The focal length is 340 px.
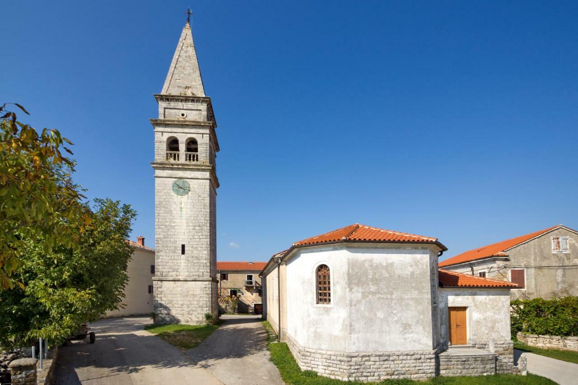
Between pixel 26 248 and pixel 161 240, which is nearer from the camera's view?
pixel 26 248

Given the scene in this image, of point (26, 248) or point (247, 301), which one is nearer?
point (26, 248)

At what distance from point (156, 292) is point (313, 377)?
1613 cm

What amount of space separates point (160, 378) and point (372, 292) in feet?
29.2

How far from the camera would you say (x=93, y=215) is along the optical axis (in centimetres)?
670

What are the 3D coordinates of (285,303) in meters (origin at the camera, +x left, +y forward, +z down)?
(0.21, 18.95, 6.14)

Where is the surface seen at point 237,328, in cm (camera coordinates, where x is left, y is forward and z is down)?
(392, 2589, 1034)

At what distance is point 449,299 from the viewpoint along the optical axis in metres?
15.7

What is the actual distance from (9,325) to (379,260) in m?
13.9

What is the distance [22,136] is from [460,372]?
53.1 feet

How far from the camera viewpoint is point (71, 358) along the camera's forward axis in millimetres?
15992

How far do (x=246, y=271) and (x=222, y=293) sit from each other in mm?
4199

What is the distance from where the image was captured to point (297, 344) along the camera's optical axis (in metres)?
14.8

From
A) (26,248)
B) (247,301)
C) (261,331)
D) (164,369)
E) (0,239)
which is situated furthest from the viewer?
(247,301)

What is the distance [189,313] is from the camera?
82.6 ft

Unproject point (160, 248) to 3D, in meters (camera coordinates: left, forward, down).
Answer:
(9.62, 25.66, 4.24)

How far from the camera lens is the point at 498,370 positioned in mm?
14320

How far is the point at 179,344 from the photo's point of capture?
757 inches

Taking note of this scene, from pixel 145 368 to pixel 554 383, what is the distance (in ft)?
55.6

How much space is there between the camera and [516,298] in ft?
80.5

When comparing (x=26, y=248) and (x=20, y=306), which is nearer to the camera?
(x=26, y=248)

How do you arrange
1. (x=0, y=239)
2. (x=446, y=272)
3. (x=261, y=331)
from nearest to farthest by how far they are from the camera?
(x=0, y=239), (x=446, y=272), (x=261, y=331)

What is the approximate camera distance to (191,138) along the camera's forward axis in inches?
1077
